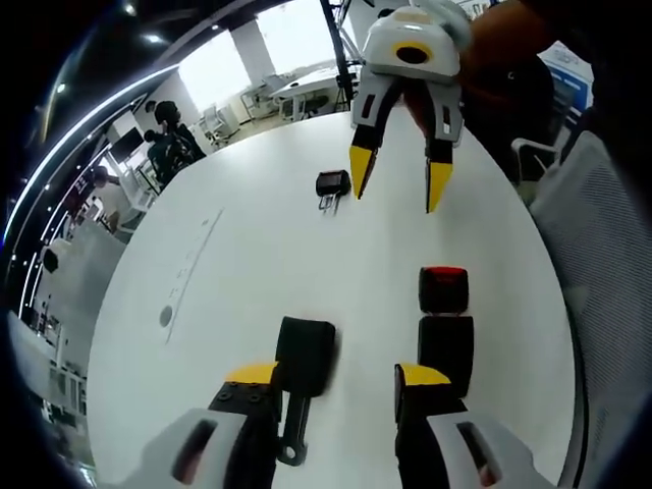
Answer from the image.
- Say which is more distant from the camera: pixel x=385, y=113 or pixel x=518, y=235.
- pixel x=518, y=235
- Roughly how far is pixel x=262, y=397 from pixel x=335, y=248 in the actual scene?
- ~21.8 centimetres
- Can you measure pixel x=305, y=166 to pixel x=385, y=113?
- ~27.8 centimetres
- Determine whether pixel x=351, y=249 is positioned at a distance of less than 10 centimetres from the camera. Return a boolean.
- false
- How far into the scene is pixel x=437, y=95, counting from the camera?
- ~13.3 centimetres
